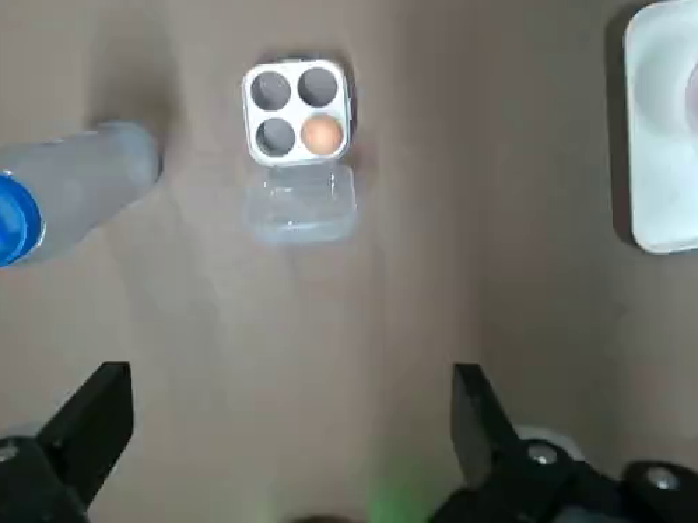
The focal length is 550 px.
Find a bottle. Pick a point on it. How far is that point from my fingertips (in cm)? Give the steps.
Where the fingertips would meet: at (295, 371), depth ≈ 15.6 cm
Bottle: at (27, 203), depth ≈ 36.1 cm
Ahead = object depth − fingertip depth = 36.1 − 15.6 = 20.5 cm
Right of the fingertips ≈ -19.1 cm
Down from the fingertips ≈ -4.5 cm
Distance = √(ahead² + right² + down²) = √(20.5² + (-19.1)² + (-4.5)²) = 28.4 cm
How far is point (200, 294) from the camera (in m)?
0.62
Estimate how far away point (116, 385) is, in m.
0.13
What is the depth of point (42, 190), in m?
0.38
